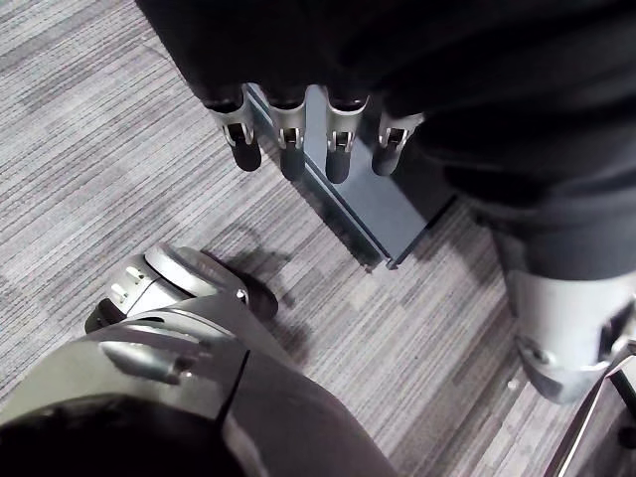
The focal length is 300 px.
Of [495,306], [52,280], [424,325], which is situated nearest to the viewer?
[52,280]

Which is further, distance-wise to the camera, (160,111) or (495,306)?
(495,306)

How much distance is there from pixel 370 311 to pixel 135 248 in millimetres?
452

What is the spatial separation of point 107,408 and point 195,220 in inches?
18.94

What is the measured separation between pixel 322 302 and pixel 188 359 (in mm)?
481

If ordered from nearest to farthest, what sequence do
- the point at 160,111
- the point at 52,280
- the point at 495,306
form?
the point at 52,280, the point at 160,111, the point at 495,306

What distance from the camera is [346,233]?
630mm

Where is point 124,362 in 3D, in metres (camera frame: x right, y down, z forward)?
(-0.081, 0.046, 0.121)

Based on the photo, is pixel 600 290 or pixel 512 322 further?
pixel 512 322

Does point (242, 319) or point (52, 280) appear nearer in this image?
point (242, 319)

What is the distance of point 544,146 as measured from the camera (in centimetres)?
6.2

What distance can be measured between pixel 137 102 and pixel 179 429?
595 millimetres

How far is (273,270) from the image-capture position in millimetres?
580

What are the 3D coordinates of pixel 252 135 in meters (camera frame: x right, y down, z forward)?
(-0.034, -0.052, 0.141)

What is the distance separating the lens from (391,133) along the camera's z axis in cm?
13.4

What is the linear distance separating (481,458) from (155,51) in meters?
1.080

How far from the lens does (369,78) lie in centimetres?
6.8

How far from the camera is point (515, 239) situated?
0.277 ft

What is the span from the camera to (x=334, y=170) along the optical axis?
168mm

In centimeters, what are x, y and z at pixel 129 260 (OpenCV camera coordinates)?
(-30.7, 2.2, 47.2)

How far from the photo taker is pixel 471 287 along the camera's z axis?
28.32 inches

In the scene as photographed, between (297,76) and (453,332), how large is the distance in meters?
0.728

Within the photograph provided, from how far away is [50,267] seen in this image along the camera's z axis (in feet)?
1.556
